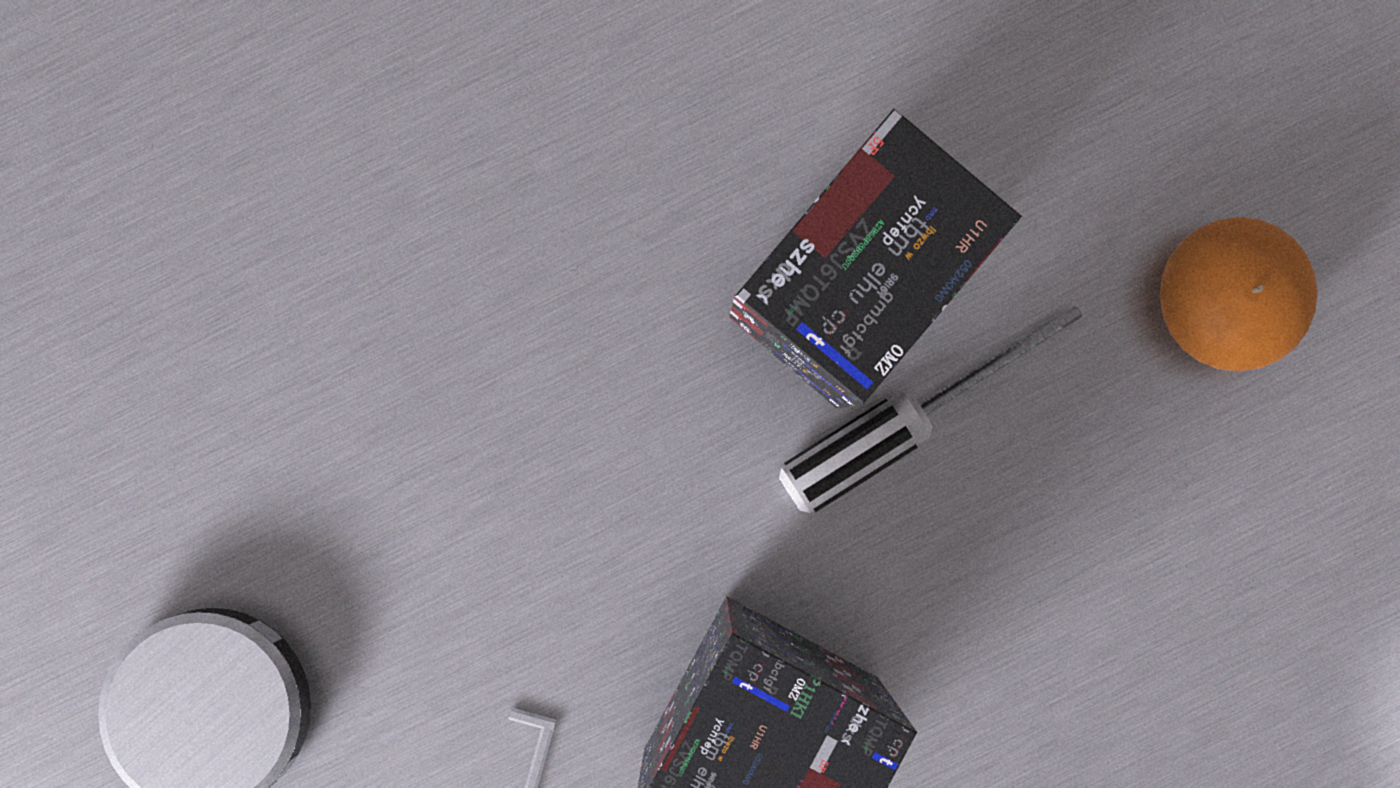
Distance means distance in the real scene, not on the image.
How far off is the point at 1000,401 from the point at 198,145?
0.366 m

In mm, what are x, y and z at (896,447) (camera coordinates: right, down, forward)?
(83, 23, 1014)

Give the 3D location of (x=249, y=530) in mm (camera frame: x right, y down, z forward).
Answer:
(-195, 59, 1035)

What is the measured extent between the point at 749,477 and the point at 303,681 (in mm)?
210

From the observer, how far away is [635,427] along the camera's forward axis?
1.036 m

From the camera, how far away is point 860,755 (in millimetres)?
845

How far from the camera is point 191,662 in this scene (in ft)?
3.278

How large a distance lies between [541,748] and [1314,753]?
334 mm

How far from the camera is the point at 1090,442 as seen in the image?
1035mm

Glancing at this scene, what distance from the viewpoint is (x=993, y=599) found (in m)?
1.034

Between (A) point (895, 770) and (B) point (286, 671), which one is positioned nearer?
(A) point (895, 770)

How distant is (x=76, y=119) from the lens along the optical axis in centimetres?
103.8

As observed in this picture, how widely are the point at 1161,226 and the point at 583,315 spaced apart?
25.4 cm

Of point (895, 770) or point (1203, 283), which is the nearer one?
point (895, 770)

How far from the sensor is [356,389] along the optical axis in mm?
1036

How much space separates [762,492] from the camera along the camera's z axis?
1035 millimetres
